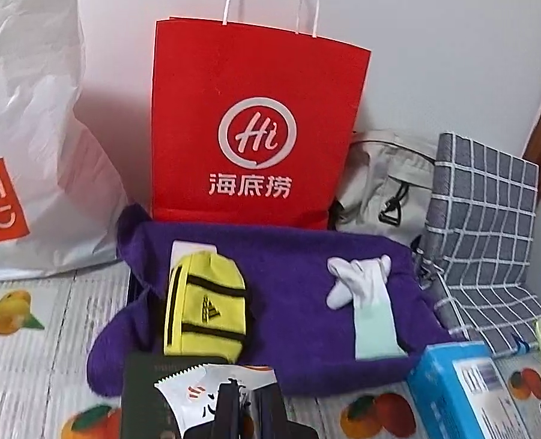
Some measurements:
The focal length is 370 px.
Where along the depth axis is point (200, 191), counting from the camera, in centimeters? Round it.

42cm

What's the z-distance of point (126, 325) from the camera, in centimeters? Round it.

29cm

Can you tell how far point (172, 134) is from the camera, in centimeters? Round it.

38cm

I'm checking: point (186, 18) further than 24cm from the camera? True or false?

true

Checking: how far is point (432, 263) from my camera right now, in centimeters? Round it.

45cm

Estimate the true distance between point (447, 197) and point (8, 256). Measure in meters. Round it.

0.51m

